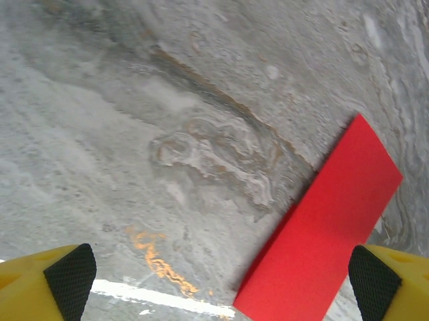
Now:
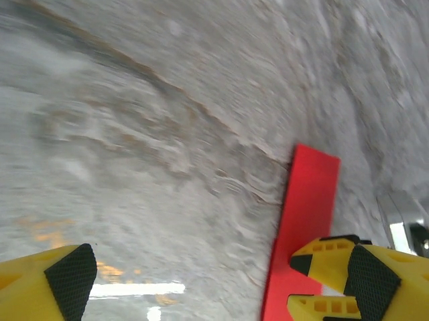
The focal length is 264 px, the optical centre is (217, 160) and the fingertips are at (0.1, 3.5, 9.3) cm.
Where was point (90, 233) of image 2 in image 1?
[177, 249]
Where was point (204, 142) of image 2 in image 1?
[287, 178]
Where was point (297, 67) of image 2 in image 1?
[392, 110]
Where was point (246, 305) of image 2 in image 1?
out of view
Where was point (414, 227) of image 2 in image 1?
out of view
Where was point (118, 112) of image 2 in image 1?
[215, 145]
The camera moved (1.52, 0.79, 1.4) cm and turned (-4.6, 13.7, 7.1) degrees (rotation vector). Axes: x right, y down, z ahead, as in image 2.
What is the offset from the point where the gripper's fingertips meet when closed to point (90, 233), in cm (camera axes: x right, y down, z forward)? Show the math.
In image 1: (177, 249)
Lens distortion: small
Without the rotation = (177, 249) rotated by (4.6, -13.7, -7.1) degrees = (122, 239)
Parallax in x = 122 − 90 = 32 px
Pixels from centre = 122 − 217 = -95 px
Depth = (focal length × move right − pixels from centre × move ahead) ÷ parallax = (264 × 1.52 − (-95) × 1.4) ÷ 32 = (401.28 − (-133)) ÷ 32 = 534.28 ÷ 32 = 16.7 cm
Right of the camera = (x − centre x) × depth ÷ focal length = (90 − 217) × 16.7 ÷ 264 = -8.0 cm
Down from the camera = (y − centre y) × depth ÷ focal length = (233 − 160) × 16.7 ÷ 264 = 4.6 cm
Offset = (right, down, depth) − fingertips = (-8.0, 4.6, 16.7) − (0.1, 3.5, 9.3) = (-8.1, 1.1, 7.4) cm
Between the fingers? no
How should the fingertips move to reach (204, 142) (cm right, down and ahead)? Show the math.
In image 1: (287, 178)
Lens distortion: small
Without the rotation = (287, 178) rotated by (4.6, -13.7, -7.1) degrees = (223, 152)
Parallax in x = 223 − 204 = 19 px
Pixels from centre = 223 − 217 = 6 px
Depth = (focal length × move right − pixels from centre × move ahead) ÷ parallax = (264 × 1.52 − 6 × 1.4) ÷ 19 = (401.28 − 8.4) ÷ 19 = 392.88 ÷ 19 = 20.7 cm
Right of the camera = (x − centre x) × depth ÷ focal length = (204 − 217) × 20.7 ÷ 264 = -1.0 cm
Down from the camera = (y − centre y) × depth ÷ focal length = (142 − 160) × 20.7 ÷ 264 = -1.4 cm
Offset = (right, down, depth) − fingertips = (-1.0, -1.4, 20.7) − (0.1, 3.5, 9.3) = (-1.1, -4.9, 11.4) cm
Between the fingers? no
